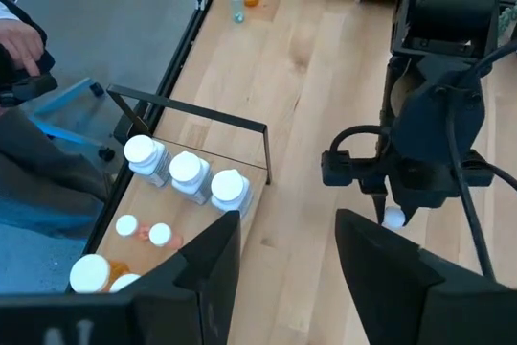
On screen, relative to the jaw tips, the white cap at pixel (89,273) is lower.
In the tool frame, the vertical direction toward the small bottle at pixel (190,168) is down.
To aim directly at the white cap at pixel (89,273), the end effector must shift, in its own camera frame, down.
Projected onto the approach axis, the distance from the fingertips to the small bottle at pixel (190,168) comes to 26.7cm.
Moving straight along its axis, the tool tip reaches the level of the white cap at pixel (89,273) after 20.4cm.
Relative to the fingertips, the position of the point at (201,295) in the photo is lower.
